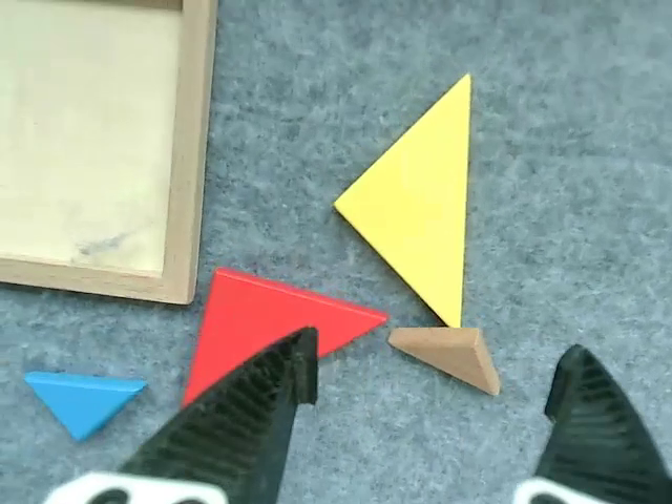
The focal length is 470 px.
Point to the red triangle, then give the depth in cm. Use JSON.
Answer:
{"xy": [264, 320], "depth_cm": 17.9}

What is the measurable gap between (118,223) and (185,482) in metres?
0.132

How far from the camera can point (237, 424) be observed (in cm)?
8.9

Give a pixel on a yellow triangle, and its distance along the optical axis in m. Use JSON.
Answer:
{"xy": [420, 205], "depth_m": 0.174}

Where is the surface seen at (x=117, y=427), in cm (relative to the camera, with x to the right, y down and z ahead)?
(-9.5, 7.2, 19.6)

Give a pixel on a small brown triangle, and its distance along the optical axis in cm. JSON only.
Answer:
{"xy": [452, 354], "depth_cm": 17.5}

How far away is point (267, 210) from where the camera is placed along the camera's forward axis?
0.183 m

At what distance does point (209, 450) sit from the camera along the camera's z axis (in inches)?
3.24

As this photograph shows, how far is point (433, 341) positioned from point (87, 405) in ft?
0.448

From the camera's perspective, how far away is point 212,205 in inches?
7.25

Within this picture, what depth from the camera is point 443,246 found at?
175mm

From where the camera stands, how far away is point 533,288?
18.2 centimetres

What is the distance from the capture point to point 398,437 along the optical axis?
0.192 meters

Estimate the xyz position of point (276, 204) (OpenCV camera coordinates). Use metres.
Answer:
(-0.027, -0.019, 0.183)

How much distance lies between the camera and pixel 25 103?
17.9 cm

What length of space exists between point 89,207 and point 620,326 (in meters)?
0.208

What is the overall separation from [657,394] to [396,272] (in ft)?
0.370
